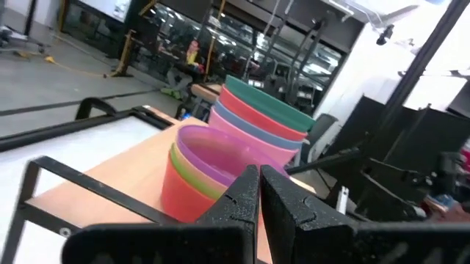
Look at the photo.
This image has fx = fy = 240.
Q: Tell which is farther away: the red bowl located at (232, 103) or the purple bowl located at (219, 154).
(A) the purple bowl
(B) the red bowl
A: B
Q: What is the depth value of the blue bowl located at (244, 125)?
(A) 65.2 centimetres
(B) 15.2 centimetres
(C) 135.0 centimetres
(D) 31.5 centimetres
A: D
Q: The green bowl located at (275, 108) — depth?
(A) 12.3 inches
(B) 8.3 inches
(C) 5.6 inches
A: A
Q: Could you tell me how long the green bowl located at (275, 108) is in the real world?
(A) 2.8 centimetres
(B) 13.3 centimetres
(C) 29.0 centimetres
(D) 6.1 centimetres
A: B
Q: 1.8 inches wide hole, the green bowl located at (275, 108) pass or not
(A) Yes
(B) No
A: A
